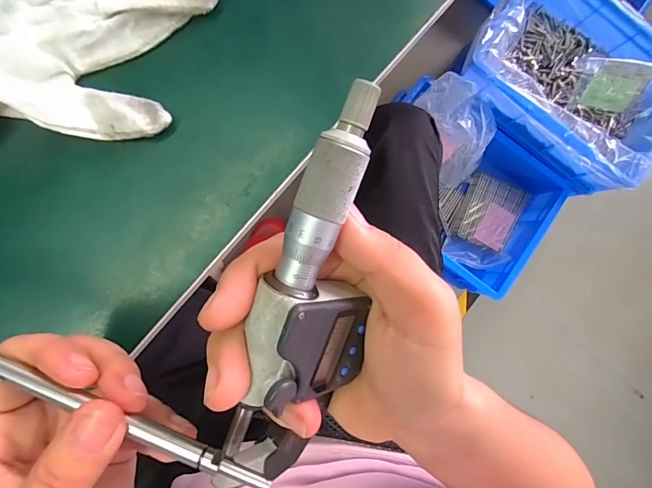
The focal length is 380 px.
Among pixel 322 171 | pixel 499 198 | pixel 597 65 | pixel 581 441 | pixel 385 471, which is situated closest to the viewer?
pixel 322 171

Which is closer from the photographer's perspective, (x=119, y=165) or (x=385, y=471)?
(x=119, y=165)

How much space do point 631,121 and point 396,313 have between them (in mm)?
904

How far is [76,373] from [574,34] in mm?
980

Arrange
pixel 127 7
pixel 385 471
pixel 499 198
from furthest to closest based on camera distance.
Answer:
pixel 499 198
pixel 385 471
pixel 127 7

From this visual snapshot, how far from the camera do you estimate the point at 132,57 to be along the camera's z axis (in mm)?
218

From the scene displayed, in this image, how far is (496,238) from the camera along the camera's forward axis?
83.7cm

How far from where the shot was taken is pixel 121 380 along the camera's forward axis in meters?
0.15

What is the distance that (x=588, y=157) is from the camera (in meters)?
0.68

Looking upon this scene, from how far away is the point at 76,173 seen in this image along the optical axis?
0.22 m

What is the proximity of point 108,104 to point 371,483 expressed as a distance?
0.30 m

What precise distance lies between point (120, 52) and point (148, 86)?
0.073 ft

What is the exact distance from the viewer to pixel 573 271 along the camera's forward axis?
138.8 centimetres

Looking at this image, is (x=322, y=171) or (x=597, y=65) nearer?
(x=322, y=171)

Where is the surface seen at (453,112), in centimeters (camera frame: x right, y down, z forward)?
(22.8, -23.5, 66.4)

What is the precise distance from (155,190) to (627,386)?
1470 millimetres

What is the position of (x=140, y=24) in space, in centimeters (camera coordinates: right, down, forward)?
(-10.5, -12.5, 21.5)

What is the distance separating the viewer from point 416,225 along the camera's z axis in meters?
0.44

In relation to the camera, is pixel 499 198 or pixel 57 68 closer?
pixel 57 68

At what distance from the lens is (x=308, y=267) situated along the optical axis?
127mm

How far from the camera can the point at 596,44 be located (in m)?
0.75

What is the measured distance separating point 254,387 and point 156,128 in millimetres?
153

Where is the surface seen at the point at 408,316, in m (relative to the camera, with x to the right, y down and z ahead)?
(0.030, 0.026, 0.138)
